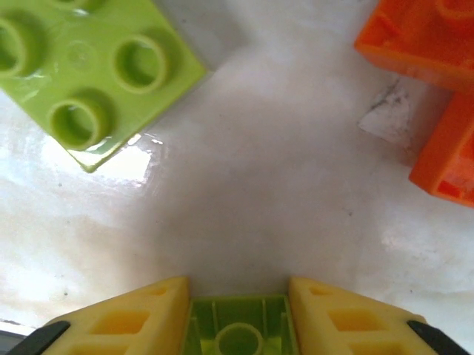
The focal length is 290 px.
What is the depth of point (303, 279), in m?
0.087
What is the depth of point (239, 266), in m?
0.089
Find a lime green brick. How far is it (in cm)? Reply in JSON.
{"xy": [238, 339], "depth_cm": 8.4}
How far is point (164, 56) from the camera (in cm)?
4.7
